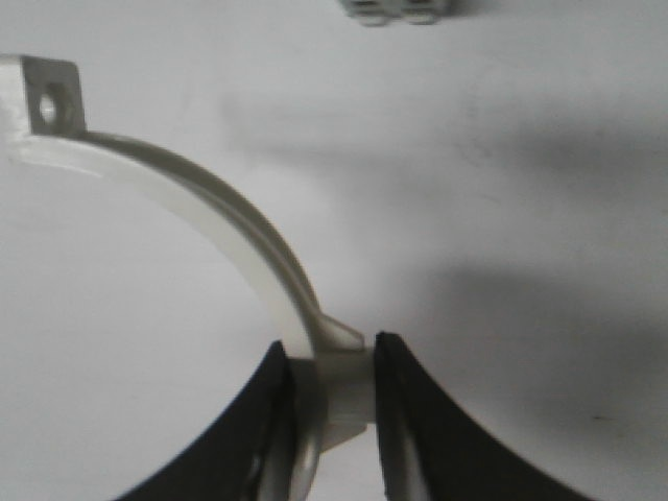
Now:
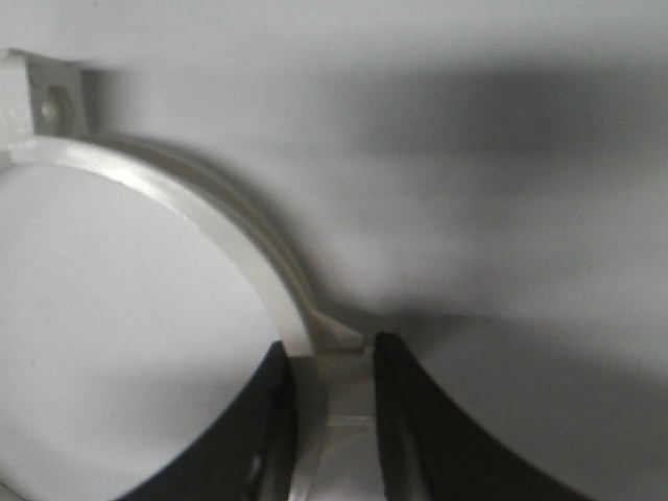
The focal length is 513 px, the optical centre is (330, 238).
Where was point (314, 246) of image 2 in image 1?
out of view
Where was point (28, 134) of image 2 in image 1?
moved
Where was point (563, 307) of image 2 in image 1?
[91, 250]
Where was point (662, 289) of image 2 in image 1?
[137, 241]
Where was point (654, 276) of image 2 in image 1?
[132, 234]
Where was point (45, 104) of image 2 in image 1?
moved
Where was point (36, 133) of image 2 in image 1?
moved
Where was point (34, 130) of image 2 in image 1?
moved
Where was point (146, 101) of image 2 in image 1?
out of view
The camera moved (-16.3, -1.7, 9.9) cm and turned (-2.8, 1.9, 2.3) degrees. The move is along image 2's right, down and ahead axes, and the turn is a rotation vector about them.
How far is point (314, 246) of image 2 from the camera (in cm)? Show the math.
Same point in image 1: out of view, so can't triangulate
Estimated depth ≈ 12.3 cm
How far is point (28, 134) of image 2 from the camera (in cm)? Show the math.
Same point in image 1: it moved, so can't triangulate
Estimated depth ≈ 10.4 cm
